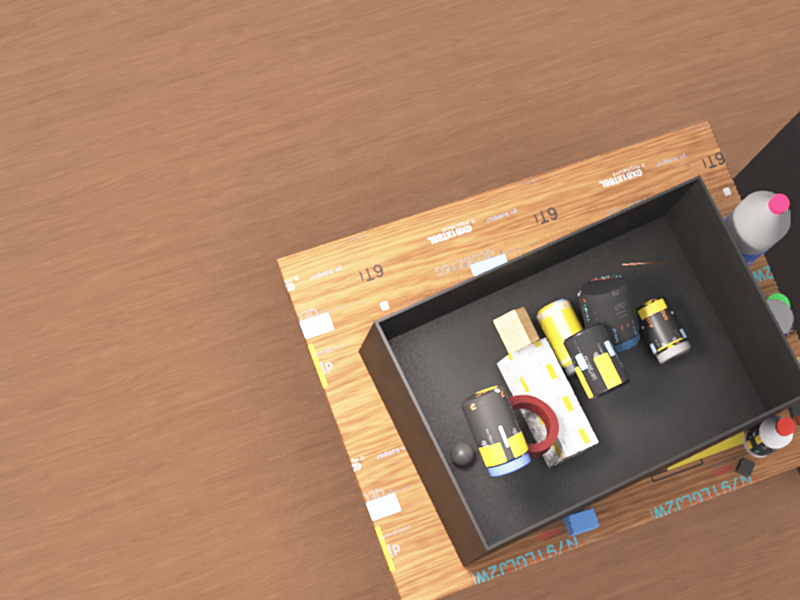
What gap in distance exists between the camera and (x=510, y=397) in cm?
328.9

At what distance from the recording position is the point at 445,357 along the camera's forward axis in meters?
3.403

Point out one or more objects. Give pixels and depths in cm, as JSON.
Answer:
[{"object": "jar", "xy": [560, 328], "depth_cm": 338.2}, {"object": "ball", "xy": [462, 454], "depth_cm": 332.6}]

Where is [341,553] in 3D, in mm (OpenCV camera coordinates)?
(-123, 534, 4249)

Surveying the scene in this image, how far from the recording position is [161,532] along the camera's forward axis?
4209mm

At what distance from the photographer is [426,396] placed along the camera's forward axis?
3383 millimetres

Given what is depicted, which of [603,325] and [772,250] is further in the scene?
[772,250]

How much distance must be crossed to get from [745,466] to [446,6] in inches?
62.39

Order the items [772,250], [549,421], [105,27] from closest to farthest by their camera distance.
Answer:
[549,421]
[772,250]
[105,27]

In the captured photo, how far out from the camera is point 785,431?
3300 mm

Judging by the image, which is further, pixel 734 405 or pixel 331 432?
pixel 331 432

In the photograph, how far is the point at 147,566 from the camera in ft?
13.739

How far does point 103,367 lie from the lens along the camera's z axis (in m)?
4.276

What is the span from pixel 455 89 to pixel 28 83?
3.102 ft

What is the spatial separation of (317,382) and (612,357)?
1.170 metres

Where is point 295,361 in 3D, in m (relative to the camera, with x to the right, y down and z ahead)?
(-0.225, 0.132, 4.336)

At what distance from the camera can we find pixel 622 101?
4585 millimetres

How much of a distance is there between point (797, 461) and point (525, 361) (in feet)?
1.688
